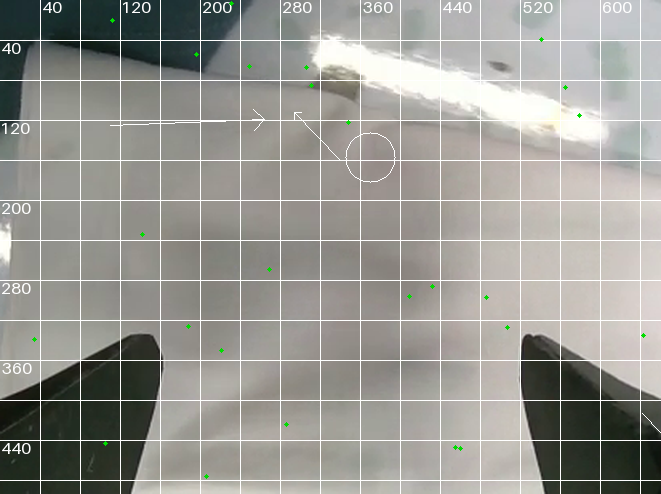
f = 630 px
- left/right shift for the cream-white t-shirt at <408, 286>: right: 2.0 centimetres
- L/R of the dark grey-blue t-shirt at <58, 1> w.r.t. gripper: left
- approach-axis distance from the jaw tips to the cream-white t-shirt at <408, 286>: 3.9 centimetres
